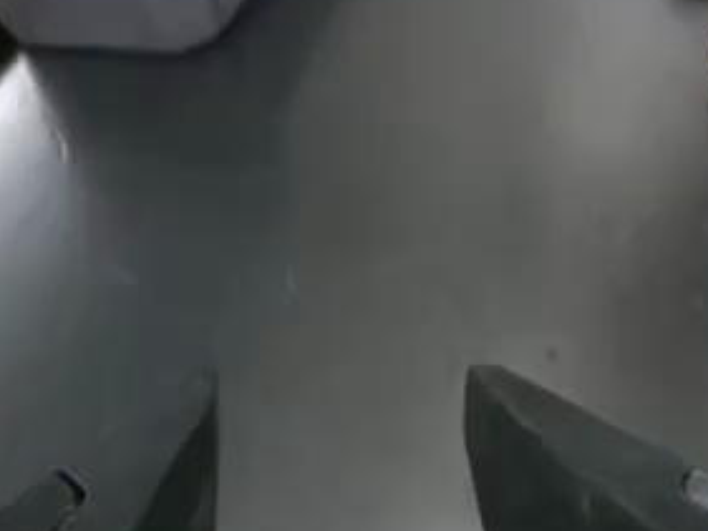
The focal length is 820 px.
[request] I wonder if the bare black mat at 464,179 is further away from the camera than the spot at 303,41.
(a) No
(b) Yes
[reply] (a)
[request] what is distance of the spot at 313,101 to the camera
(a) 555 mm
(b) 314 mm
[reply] (b)
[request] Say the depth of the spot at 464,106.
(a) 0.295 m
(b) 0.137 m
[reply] (a)
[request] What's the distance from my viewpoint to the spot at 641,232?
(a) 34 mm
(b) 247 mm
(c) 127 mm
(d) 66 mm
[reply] (b)
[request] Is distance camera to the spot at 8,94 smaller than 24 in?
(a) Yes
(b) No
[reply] (a)
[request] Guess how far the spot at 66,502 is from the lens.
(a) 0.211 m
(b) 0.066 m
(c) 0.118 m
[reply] (b)
